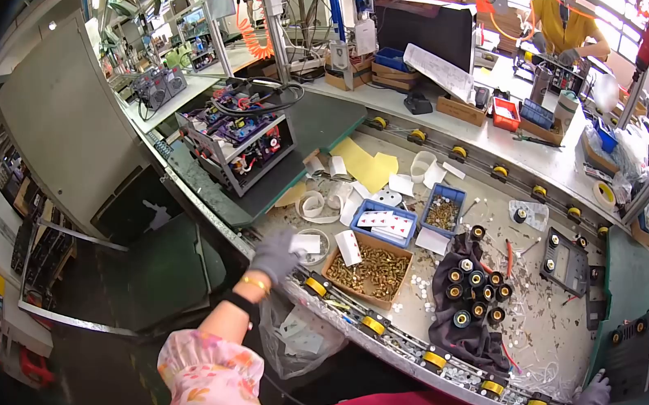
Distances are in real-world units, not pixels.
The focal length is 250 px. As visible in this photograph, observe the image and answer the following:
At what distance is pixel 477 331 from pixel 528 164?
0.526m

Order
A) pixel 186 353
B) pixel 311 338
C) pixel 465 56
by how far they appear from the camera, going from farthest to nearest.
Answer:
pixel 465 56 > pixel 311 338 > pixel 186 353

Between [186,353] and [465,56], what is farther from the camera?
[465,56]

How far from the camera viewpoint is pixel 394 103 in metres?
0.810

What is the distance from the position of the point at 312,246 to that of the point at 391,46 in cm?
80.7

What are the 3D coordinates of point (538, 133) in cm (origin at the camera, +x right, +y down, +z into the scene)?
(74.6, -24.7, 61.5)

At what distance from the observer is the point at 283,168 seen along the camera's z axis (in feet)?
2.308

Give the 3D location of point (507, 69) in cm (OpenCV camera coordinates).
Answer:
(106.0, -79.7, 102.6)

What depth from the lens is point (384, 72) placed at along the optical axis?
84.1cm

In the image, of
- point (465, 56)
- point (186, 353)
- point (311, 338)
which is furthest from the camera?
point (465, 56)

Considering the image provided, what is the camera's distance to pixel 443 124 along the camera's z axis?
28.55 inches

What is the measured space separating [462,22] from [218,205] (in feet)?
3.283

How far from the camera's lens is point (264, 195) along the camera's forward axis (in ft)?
2.116

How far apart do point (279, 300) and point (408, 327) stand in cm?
33.4

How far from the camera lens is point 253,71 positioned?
255.9cm

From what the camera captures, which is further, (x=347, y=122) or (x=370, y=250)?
(x=347, y=122)

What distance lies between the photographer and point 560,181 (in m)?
0.509

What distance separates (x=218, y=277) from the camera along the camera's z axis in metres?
1.001

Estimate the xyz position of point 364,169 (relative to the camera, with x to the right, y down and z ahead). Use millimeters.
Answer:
(121, -102, 758)

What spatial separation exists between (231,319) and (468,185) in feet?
2.247

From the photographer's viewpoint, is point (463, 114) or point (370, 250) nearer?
point (370, 250)

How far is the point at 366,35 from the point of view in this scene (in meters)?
0.619

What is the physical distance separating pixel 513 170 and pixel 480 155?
12.0cm
